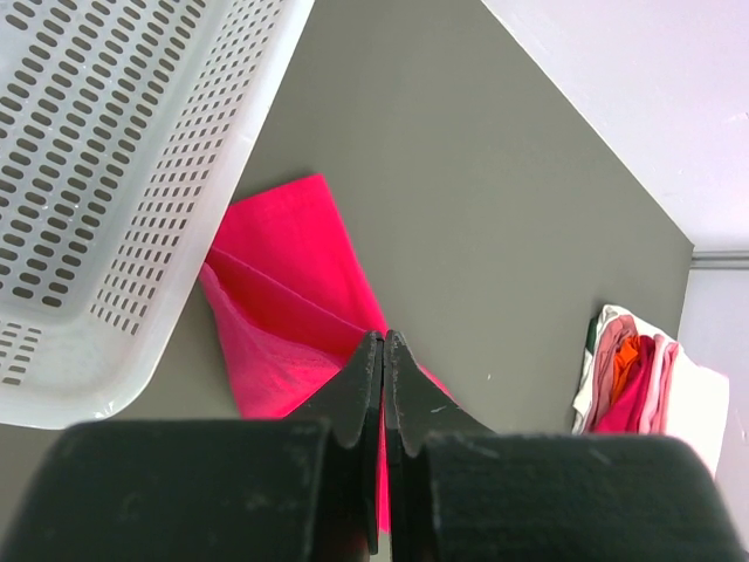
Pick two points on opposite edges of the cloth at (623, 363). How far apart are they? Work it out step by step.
Physical size: about 8.4 cm
Edges: (612, 389), (635, 337)
Size in pixels = sqrt((635 - 612)^2 + (389 - 337)^2) = 57 px
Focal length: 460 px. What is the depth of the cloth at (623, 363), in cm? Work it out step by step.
Distance = focal length * physical size / size in pixels = 460 * 8.4 / 57 = 67.8 cm
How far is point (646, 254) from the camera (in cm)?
79.7
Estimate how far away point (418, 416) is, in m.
0.080
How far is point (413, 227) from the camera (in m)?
0.474
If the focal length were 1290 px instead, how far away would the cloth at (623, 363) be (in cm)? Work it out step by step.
Distance = focal length * physical size / size in pixels = 1290 * 8.4 / 57 = 190.1 cm
